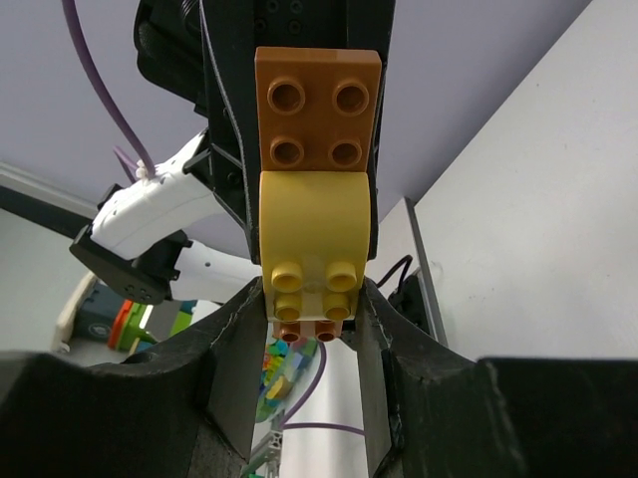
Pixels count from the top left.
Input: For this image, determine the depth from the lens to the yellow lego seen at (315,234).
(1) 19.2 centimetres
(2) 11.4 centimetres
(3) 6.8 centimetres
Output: 2
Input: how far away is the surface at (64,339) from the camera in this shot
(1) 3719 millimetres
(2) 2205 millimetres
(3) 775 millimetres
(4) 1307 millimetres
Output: 2
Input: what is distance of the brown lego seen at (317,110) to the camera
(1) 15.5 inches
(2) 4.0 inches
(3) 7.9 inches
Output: 2
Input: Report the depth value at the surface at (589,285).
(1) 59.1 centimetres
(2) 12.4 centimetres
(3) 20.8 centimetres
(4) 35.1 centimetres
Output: 4
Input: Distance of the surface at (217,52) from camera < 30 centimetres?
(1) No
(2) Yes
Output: 2
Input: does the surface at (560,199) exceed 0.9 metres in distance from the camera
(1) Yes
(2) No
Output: 2
